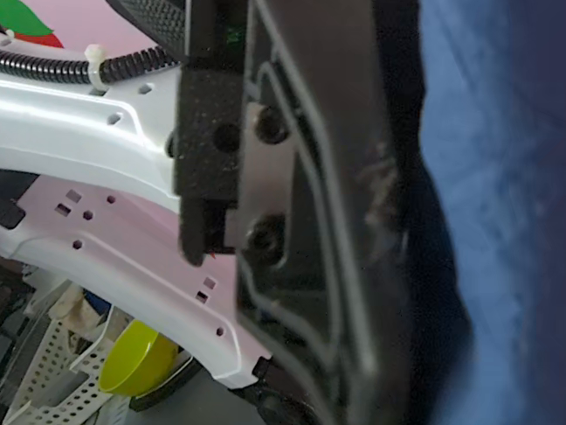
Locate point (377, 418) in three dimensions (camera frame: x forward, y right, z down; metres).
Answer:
(0.060, 0.010, 0.018)

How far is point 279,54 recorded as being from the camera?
0.294 feet

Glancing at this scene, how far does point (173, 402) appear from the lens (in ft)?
2.811

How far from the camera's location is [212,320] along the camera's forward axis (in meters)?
0.455

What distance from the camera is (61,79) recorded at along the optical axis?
0.990 ft

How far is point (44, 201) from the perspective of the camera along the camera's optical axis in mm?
424

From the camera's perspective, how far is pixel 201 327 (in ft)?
1.484

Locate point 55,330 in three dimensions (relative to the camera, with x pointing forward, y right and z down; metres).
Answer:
(1.067, -0.325, 0.158)

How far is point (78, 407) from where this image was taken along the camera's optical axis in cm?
98.7

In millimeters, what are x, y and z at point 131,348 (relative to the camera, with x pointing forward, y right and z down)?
(894, -182, 160)

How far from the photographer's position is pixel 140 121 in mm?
274

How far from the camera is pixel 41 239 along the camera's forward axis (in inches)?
16.69
